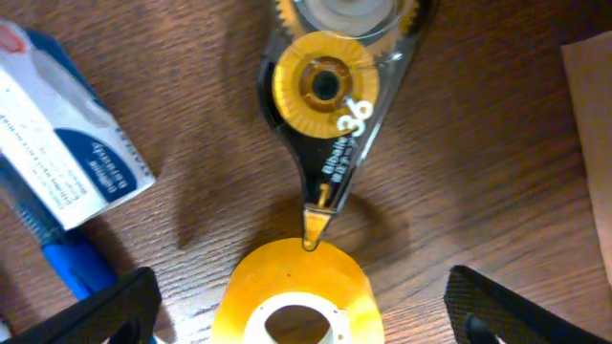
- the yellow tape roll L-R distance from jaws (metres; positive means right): -0.002
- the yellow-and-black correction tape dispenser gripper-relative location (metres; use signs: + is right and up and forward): (0.008, 0.054, 0.016)
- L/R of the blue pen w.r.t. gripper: left
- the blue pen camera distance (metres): 0.098
